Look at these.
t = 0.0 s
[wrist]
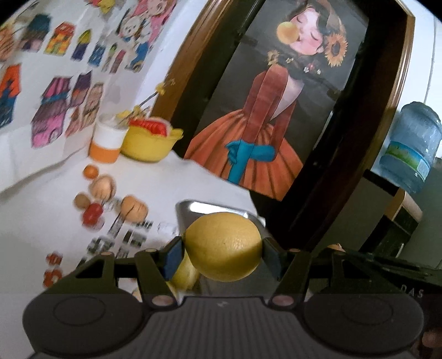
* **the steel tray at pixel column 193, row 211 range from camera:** 43.7 centimeters
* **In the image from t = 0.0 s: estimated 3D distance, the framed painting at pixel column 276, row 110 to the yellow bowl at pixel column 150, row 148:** 66.1 centimeters
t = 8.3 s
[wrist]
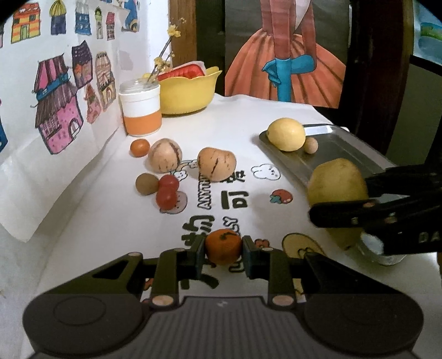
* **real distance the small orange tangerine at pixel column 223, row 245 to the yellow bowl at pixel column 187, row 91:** 37.2 centimeters
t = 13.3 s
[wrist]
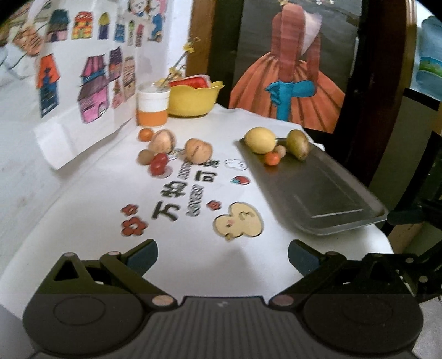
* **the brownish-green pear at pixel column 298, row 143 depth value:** 40.5 centimeters
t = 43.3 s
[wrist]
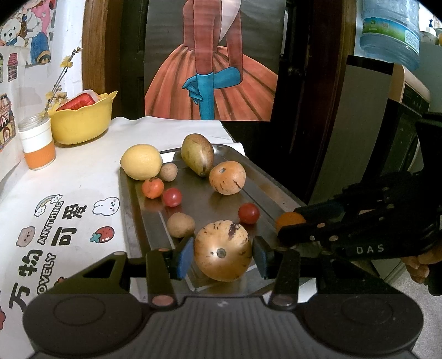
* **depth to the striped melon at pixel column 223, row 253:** 14.6 centimeters
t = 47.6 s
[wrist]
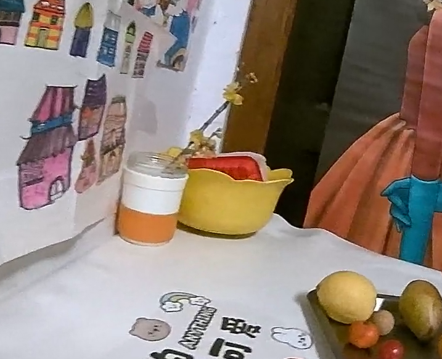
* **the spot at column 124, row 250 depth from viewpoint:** 54.9 centimeters
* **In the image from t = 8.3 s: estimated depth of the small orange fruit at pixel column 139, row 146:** 30.4 centimeters
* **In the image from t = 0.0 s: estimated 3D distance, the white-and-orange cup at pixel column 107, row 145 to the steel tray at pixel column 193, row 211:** 25.6 centimeters
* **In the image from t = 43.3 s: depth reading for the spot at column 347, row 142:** 64.9 centimeters
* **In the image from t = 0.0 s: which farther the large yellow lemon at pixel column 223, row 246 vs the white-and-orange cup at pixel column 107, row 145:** the white-and-orange cup
